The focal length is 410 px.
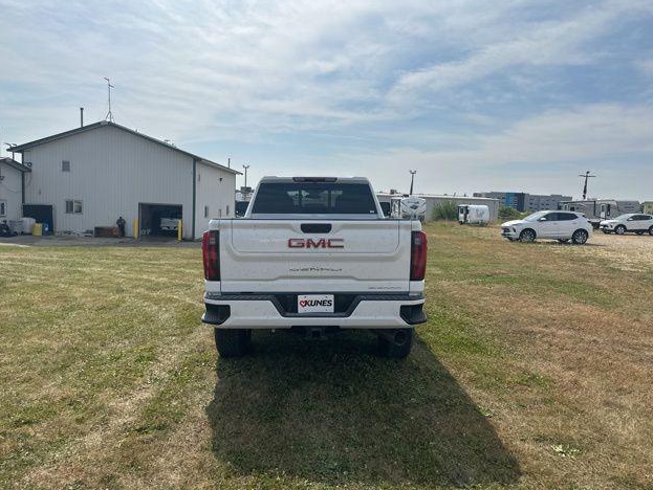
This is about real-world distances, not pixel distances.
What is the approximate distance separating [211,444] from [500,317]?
5.54 m

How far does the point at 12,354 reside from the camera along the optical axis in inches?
194

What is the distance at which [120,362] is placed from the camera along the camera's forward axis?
480 centimetres

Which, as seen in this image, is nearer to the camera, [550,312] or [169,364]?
[169,364]

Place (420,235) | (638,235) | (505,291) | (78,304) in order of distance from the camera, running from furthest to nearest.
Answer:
(638,235) → (505,291) → (78,304) → (420,235)

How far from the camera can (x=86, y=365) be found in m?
4.69

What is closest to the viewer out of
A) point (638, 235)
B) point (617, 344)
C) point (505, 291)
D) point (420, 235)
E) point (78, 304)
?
point (420, 235)

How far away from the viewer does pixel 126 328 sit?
6081 millimetres

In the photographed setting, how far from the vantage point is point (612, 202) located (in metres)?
42.2

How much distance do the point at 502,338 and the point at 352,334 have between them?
2234 mm

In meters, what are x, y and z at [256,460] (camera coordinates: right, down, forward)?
(-0.52, 1.60, 3.05)

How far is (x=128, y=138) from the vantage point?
72.5ft

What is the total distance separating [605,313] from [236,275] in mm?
7031

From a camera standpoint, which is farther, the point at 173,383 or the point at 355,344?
the point at 355,344

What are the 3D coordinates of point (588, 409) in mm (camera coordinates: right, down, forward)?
(2529, 1594, 3961)

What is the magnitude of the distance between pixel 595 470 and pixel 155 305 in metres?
6.78

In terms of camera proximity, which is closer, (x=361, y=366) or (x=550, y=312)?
(x=361, y=366)

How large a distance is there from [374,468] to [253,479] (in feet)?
2.88

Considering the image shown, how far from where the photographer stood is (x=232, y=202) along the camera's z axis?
95.3 ft

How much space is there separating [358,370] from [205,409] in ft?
5.64

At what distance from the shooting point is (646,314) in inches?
295

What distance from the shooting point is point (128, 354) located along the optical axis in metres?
5.06

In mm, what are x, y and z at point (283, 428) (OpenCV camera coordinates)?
(-364, 1555, 3464)
